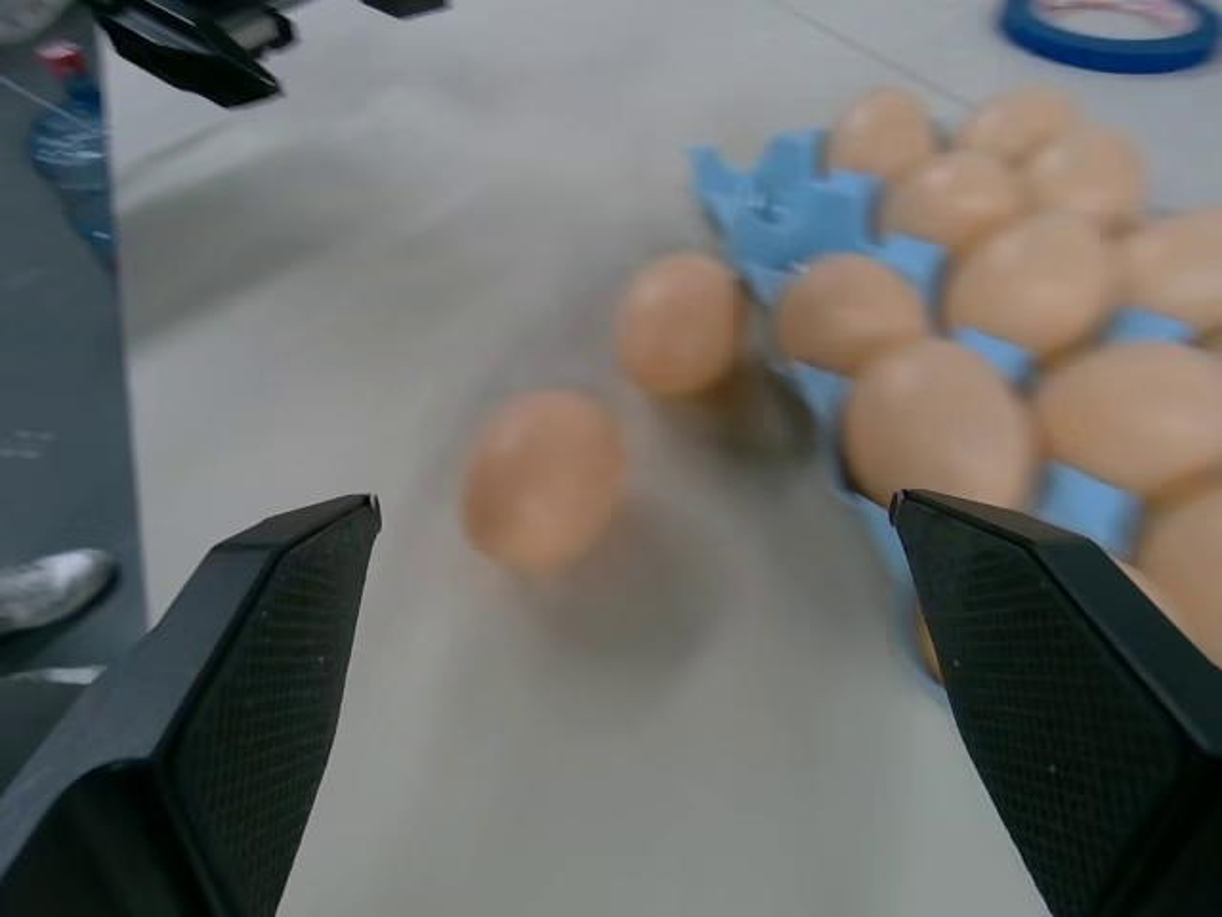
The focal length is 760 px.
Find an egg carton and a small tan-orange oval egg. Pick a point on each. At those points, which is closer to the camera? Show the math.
Egg carton: pixel (783, 214), depth ≈ 28.3 cm
Small tan-orange oval egg: pixel (548, 457), depth ≈ 18.4 cm
Comparison: 18.4 < 28.3
Answer: small tan-orange oval egg
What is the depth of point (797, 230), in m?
0.27
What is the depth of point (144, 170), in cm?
38.6
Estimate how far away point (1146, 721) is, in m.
0.06
